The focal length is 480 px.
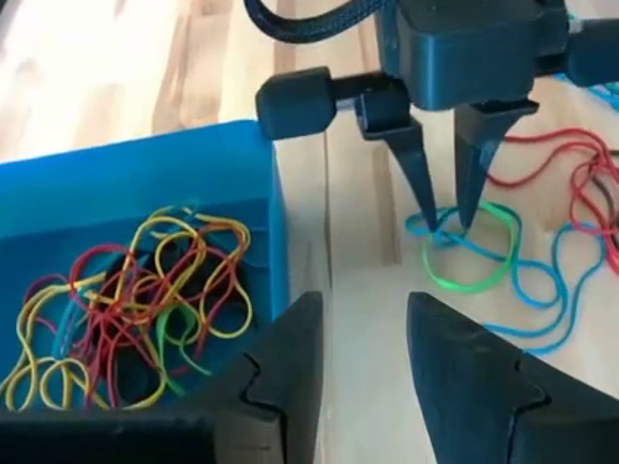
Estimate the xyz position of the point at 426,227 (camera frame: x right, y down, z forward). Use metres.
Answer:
(0.075, -0.003, 0.302)

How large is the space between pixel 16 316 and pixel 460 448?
1.095ft

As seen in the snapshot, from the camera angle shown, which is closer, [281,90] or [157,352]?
[281,90]

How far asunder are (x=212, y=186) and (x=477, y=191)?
0.174 metres

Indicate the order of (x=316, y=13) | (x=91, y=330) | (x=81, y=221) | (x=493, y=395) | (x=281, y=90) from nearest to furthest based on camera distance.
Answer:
(x=493, y=395), (x=281, y=90), (x=91, y=330), (x=81, y=221), (x=316, y=13)

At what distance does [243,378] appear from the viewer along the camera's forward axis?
6.6 cm

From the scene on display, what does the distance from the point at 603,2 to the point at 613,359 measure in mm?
295

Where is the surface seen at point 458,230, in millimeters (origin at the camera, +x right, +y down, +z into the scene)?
(94, -1, 296)

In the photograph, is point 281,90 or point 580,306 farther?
point 580,306

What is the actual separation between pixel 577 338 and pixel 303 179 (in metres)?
0.198

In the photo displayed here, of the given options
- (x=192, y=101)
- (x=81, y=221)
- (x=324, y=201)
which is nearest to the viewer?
(x=324, y=201)

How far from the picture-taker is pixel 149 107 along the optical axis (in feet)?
1.338

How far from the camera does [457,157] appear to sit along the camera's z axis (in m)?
0.272

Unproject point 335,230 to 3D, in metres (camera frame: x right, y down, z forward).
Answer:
(0.018, -0.001, 0.313)

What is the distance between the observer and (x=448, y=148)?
0.329 metres

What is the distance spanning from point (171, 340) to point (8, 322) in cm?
13.2

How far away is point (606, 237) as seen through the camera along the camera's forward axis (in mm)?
274

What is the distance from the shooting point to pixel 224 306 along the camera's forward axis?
11.43 inches

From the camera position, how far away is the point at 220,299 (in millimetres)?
285

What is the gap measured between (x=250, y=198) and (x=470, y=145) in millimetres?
154

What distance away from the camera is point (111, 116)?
1.348 feet

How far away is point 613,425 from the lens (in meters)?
0.041

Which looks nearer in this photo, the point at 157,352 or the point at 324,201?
the point at 157,352
